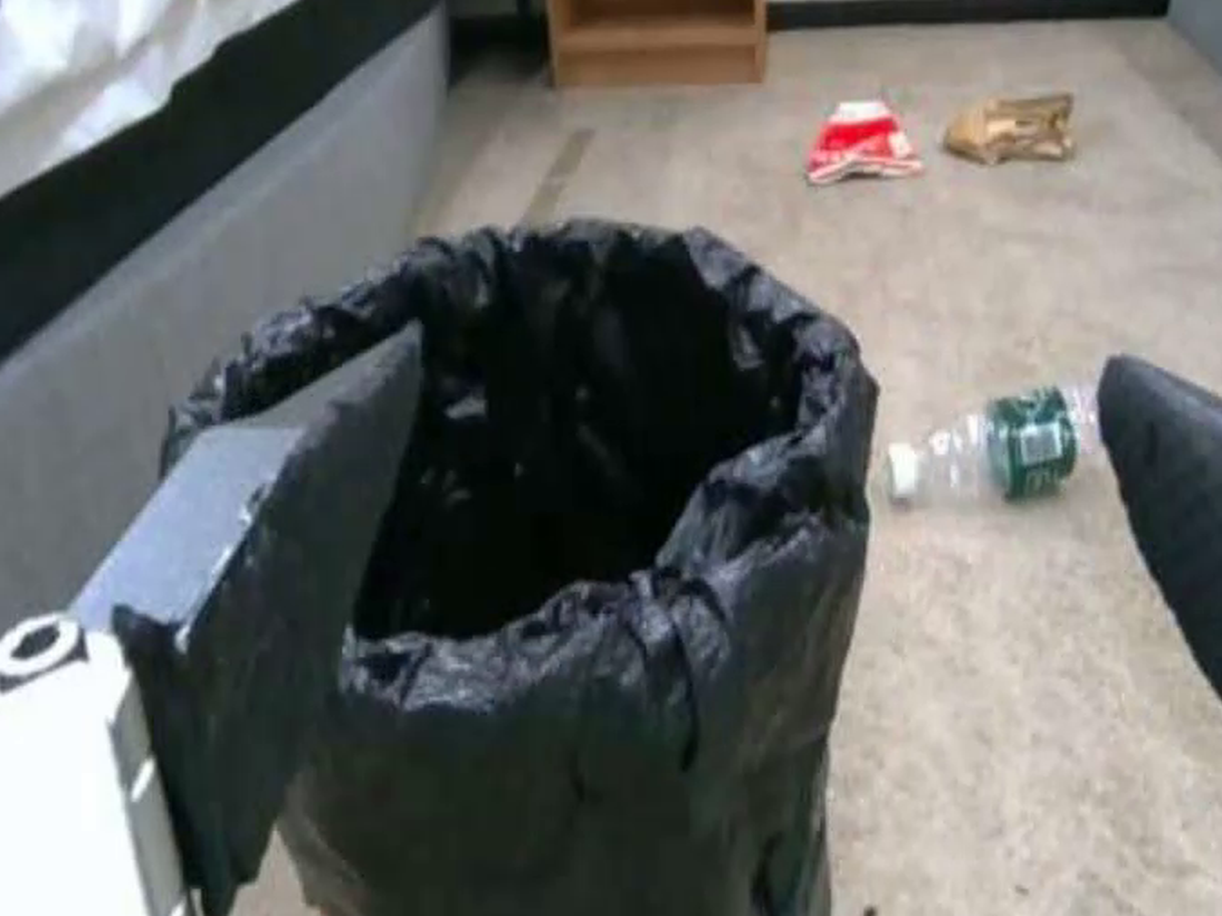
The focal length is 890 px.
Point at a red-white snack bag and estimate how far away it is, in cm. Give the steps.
Pixel: (862, 143)
Edge pixels: (816, 144), (906, 136)
Span in the image = √((906 − 816)² + (144 − 136)²) = 90 px
Actual span ≈ 13.7 cm
Distance from the camera = focal length × actual span ÷ span in the image = 890 × 13.7 ÷ 90 = 135.5 cm
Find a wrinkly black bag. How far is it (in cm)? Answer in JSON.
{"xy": [572, 750], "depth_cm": 24.2}
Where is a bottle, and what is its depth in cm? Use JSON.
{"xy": [1025, 442], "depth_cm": 71.5}
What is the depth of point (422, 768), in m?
0.23
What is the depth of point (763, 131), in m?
1.45
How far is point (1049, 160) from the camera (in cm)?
128.9
